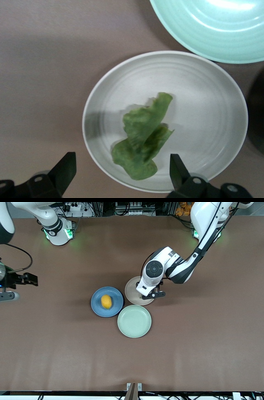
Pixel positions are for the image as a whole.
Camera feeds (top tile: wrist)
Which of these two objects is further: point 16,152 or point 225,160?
point 16,152

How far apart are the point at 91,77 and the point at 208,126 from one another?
0.165 metres

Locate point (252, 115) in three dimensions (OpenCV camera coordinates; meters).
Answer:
(0.156, 0.019, 0.208)

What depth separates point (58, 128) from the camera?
23.2 centimetres

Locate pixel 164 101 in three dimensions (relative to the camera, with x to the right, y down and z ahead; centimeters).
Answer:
(3.7, 0.1, 18.8)

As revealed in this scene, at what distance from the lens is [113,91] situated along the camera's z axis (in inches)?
7.72

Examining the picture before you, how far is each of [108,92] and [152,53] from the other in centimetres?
7.1

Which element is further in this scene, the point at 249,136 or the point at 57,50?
the point at 249,136

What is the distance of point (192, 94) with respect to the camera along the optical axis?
19.7cm

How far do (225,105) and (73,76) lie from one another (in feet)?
0.624

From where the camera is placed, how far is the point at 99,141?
21.9 cm

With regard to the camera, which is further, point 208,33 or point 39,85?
point 39,85

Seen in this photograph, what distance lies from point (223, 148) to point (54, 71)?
0.241 metres

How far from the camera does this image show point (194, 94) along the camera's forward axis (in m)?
0.197

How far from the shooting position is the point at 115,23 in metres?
0.178

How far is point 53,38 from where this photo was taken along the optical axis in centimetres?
18.7

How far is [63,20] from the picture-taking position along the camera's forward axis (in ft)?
0.587
